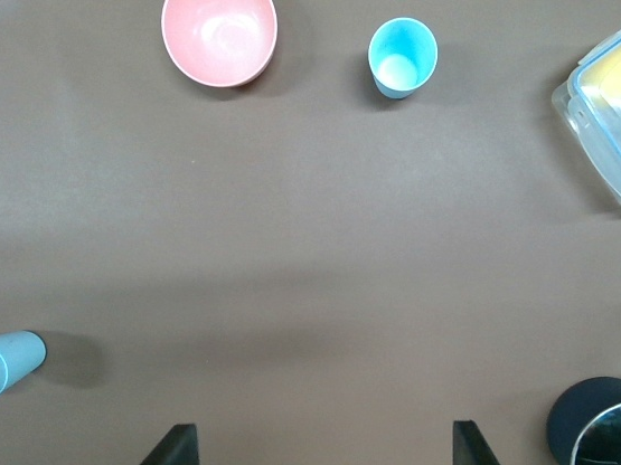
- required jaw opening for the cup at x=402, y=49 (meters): 0.083
